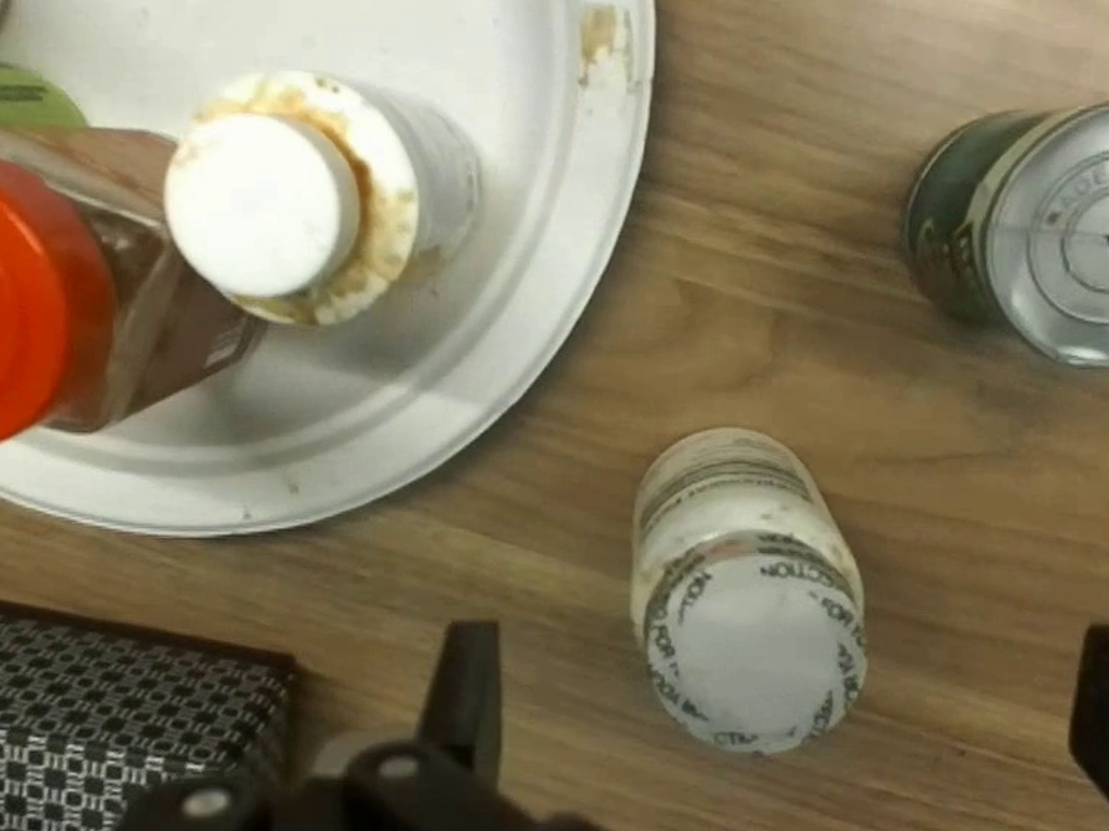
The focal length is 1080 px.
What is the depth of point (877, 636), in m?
0.281
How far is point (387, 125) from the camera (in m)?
0.175
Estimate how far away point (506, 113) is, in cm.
23.3
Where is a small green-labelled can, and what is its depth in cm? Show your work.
Position in the image: (1077, 209)
Opposite edges: (1062, 112), (1089, 365)
Span in pixels = sqrt((1089 - 1062)^2 + (365 - 112)^2) = 254 px
Actual span ≈ 4.4 cm
Depth = focal length * actual span / span in pixels = 1080 * 4.4 / 254 = 18.7 cm
